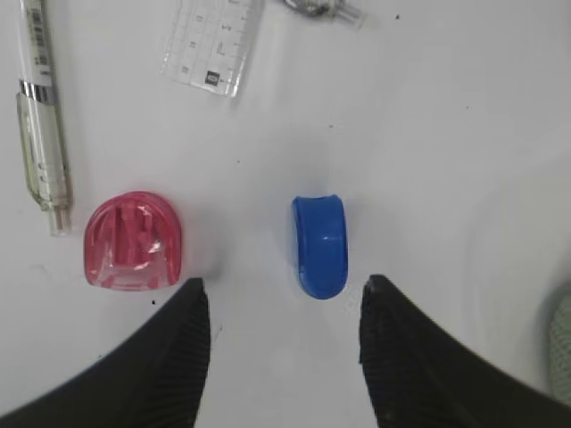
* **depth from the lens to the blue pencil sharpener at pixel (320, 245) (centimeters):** 16.4
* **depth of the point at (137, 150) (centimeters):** 18.9
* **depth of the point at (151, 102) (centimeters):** 18.7
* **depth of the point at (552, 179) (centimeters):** 20.3
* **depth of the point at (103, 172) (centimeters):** 18.9
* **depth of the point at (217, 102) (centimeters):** 18.9
